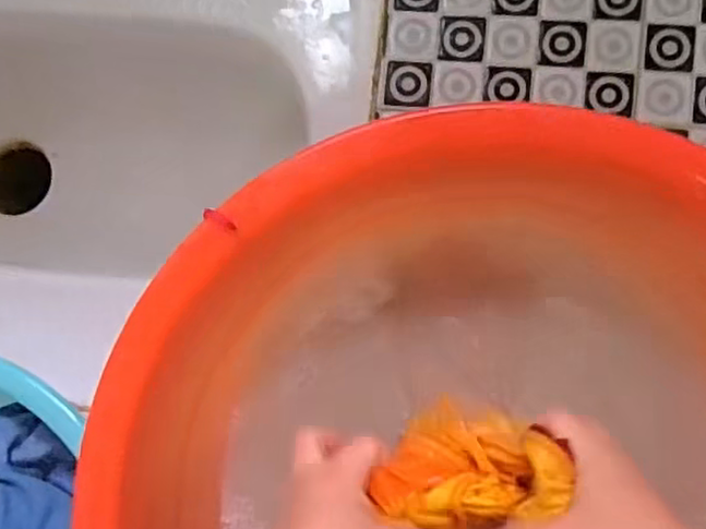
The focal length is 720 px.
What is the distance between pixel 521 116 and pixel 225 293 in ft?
0.66

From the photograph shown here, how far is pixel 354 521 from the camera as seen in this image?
15.02 inches

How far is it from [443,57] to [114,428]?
0.35m

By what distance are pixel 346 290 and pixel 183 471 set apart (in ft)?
0.52

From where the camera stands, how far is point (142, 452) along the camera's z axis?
0.41 metres

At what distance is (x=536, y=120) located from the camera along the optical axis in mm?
422

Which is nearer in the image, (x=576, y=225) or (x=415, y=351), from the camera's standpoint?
(x=576, y=225)

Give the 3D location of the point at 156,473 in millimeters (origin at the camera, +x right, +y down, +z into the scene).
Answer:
(-118, 126, 421)

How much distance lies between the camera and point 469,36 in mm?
547

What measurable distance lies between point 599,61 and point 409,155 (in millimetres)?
206

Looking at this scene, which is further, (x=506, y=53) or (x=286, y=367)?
(x=506, y=53)

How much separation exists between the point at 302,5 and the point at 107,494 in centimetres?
37.4

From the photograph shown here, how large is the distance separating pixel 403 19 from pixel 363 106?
71 millimetres

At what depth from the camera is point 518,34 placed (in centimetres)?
54.4

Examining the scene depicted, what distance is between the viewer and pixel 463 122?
420 millimetres

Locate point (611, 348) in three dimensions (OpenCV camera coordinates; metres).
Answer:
(0.178, 0.059, 0.496)

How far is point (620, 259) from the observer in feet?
1.52

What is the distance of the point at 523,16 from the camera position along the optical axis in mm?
545

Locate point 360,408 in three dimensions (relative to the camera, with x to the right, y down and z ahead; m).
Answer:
(0.005, 0.104, 0.512)

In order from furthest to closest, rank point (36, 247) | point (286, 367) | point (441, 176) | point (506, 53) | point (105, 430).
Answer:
point (36, 247) → point (506, 53) → point (286, 367) → point (441, 176) → point (105, 430)

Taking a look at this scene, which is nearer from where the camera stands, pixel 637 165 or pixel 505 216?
pixel 637 165

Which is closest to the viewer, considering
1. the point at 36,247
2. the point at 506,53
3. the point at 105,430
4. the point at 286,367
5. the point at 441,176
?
the point at 105,430

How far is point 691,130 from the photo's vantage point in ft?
1.72
